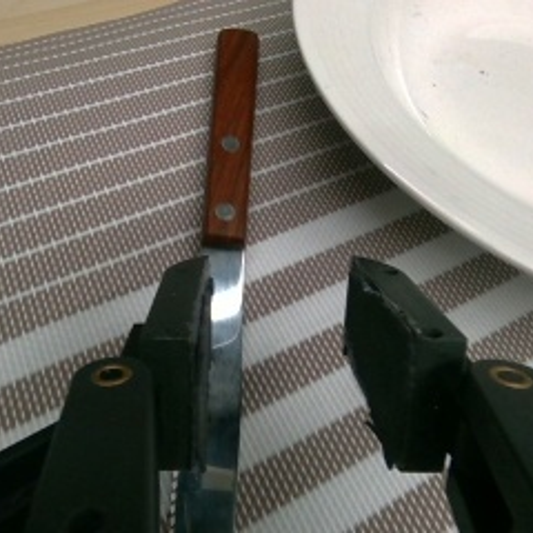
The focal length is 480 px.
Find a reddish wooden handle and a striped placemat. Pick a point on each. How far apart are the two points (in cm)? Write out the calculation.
Reddish wooden handle: pixel (236, 69), depth ≈ 17.5 cm
Striped placemat: pixel (36, 138), depth ≈ 16.2 cm
Gap across the image ≈ 7.3 cm
Depth gap = 17.5 - 16.2 = 1.3 cm
Total distance = sqrt(gap across the image^2 + depth gap^2) = sqrt(7.3^2 + 1.3^2) = 7.4 cm
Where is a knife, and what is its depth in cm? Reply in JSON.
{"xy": [207, 485], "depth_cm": 9.4}
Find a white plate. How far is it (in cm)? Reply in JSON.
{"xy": [523, 105], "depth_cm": 18.1}
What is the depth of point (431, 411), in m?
0.072
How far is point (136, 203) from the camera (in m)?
0.153
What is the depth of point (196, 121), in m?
0.172
